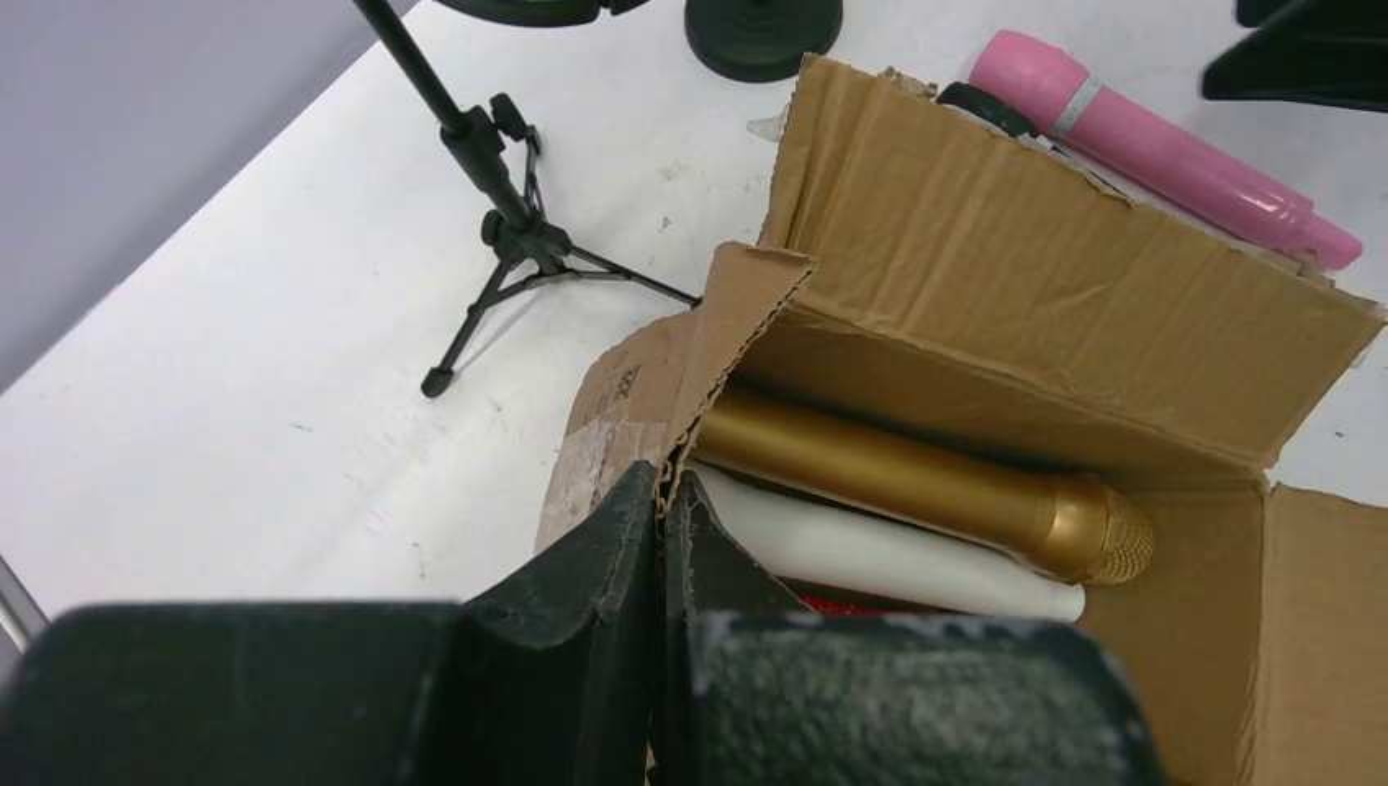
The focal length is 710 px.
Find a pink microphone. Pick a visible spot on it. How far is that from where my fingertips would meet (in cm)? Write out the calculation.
Where the fingertips would meet: pixel (665, 482), depth ≈ 14.9 cm
Pink microphone: pixel (1162, 149), depth ≈ 40.3 cm
Ahead = object depth - fingertip depth = 40.3 - 14.9 = 25.4 cm
Right of the fingertips ≈ 27.8 cm
Down from the fingertips ≈ -16.2 cm
Straight-line distance = sqrt(ahead^2 + right^2 + down^2) = sqrt(25.4^2 + 27.8^2 + (-16.2)^2) = 41.0 cm
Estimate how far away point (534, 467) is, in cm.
43.3
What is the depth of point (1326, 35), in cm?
24.5
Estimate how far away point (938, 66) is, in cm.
47.2
